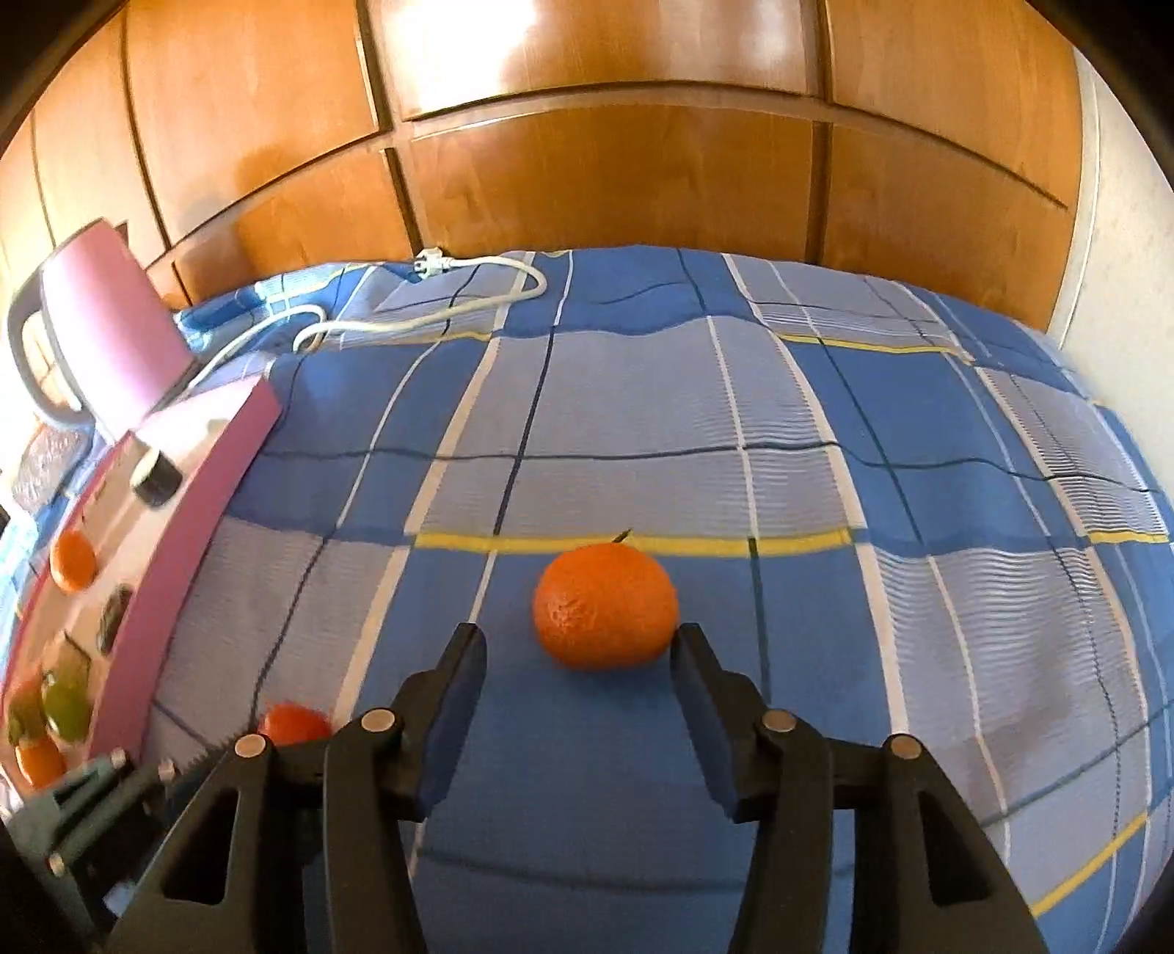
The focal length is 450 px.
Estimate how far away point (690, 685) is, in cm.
9.5
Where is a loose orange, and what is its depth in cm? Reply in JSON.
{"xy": [604, 615], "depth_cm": 10.2}
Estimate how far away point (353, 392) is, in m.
0.23
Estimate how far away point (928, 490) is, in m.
0.15
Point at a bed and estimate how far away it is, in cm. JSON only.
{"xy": [844, 456], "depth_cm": 16.2}
